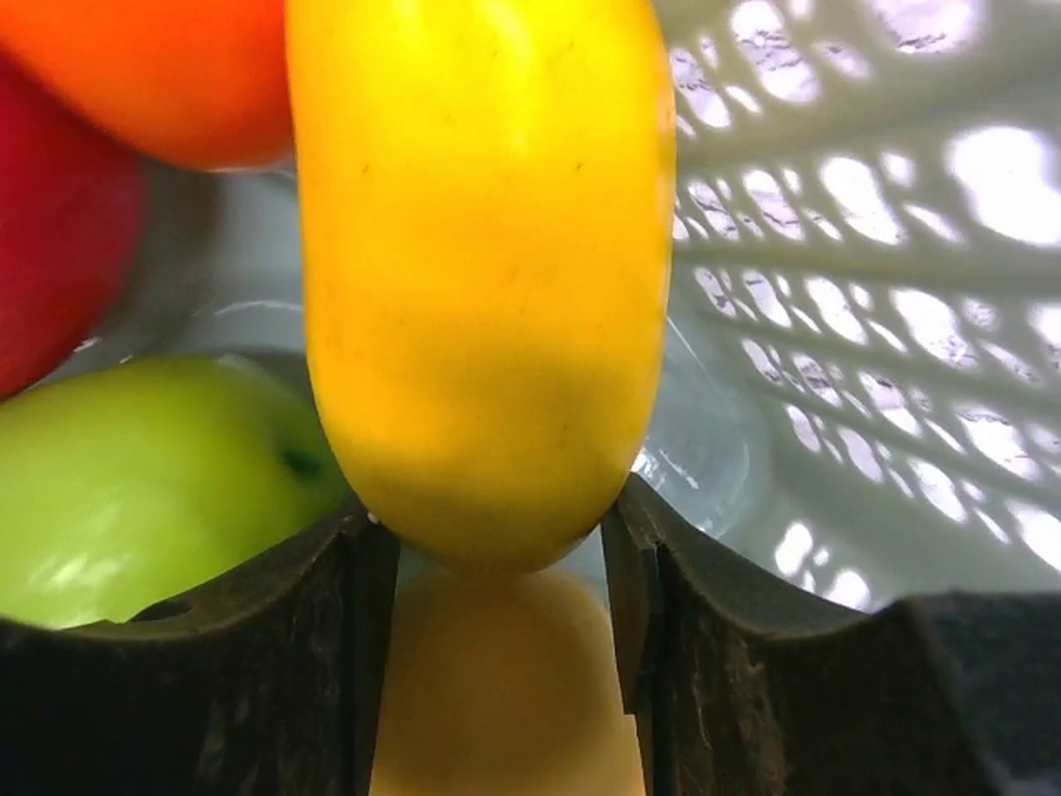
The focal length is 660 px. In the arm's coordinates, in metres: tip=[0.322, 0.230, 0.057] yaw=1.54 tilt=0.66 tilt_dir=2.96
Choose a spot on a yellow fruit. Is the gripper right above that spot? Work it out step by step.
Yellow fruit: at (484, 141)
Going straight down, the gripper lands at: (503, 481)
Offset right in the image ≈ -0.007 m
Offset up in the image ≈ 0.064 m
Image right, in the arm's axes = (cos(yaw), sin(yaw)) = (cos(1.54), sin(1.54)) = (0.031, 1.000)
Image up, in the arm's axes = (-sin(yaw), cos(yaw)) = (-1.000, 0.031)
Move = offset right · image right + offset up · image up = -0.007 · (0.031, 1.000) + 0.064 · (-1.000, 0.031) = (-0.064, -0.005) m
Target = tip + move = (0.322, 0.230) + (-0.064, -0.005) = (0.258, 0.225) m
Distance to move = √((-0.064)² + (-0.005)²) = 0.064 m
Lined up (within 0.02 m)? 0.064 ≥ 0.02, so no
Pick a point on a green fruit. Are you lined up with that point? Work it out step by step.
Green fruit: at (153, 473)
Going straight down, the gripper lands at: (503, 481)
Offset right in the image ≈ -0.063 m
Offset up in the image ≈ 0.013 m
Image right, in the arm's axes = (cos(yaw), sin(yaw)) = (cos(1.54), sin(1.54)) = (0.031, 1.000)
Image up, in the arm's axes = (-sin(yaw), cos(yaw)) = (-1.000, 0.031)
Move = offset right · image right + offset up · image up = -0.063 · (0.031, 1.000) + 0.013 · (-1.000, 0.031) = (-0.015, -0.063) m
Target = tip + move = (0.322, 0.230) + (-0.015, -0.063) = (0.307, 0.167) m
Distance to move = √((-0.015)² + (-0.063)²) = 0.065 m
Lined up (within 0.02 m)? 0.065 ≥ 0.02, so no
